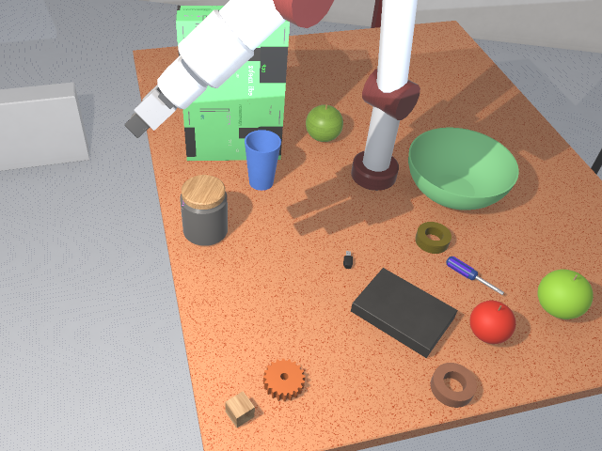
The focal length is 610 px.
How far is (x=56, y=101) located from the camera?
2057 mm

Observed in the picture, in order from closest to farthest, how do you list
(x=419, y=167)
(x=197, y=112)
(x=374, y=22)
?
1. (x=197, y=112)
2. (x=419, y=167)
3. (x=374, y=22)

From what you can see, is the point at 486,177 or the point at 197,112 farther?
the point at 486,177

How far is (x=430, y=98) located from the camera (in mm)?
1398

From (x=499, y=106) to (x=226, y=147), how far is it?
0.633 meters

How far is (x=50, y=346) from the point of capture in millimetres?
1713

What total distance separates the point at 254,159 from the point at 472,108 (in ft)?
1.855

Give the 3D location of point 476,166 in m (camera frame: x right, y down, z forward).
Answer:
(0.340, -0.114, 1.210)

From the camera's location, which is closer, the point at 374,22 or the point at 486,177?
the point at 486,177

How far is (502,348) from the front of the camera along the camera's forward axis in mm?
945

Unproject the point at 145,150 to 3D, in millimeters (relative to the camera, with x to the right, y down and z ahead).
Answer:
(-597, -287, 2331)

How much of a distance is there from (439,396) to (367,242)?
304 mm

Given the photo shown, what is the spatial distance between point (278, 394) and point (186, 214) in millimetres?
330

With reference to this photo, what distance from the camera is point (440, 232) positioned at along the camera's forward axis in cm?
108.6

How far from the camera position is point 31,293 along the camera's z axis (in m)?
1.833

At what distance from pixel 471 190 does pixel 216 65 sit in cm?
71.4

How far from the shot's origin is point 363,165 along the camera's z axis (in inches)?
45.83

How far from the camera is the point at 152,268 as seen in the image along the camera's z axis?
1937 millimetres

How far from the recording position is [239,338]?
0.919 meters

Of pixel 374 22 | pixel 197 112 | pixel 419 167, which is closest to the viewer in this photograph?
pixel 197 112

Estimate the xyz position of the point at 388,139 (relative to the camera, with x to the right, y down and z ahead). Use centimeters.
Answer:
(15.6, -15.3, 110.3)

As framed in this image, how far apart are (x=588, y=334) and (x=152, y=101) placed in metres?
0.756
